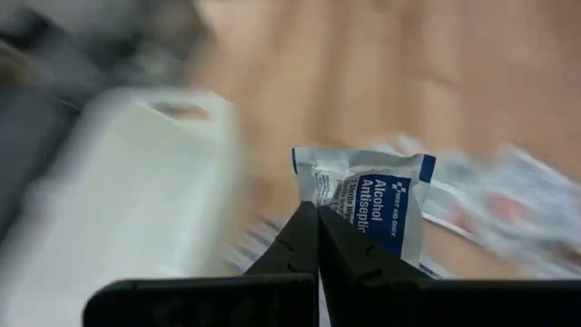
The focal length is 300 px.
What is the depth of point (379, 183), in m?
0.107
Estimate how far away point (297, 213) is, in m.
0.097
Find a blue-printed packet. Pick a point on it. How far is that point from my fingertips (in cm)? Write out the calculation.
Where the fingertips would meet: at (320, 217), depth ≈ 11.0 cm
Blue-printed packet: at (369, 183), depth ≈ 10.8 cm
Ahead = object depth - fingertip depth = 10.8 - 11.0 = -0.2 cm
Right of the fingertips ≈ 1.8 cm
Down from the fingertips ≈ -1.3 cm
Total distance = √(ahead² + right² + down²) = √((-0.2)² + 1.8² + (-1.3)²) = 2.2 cm
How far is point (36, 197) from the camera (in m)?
0.347
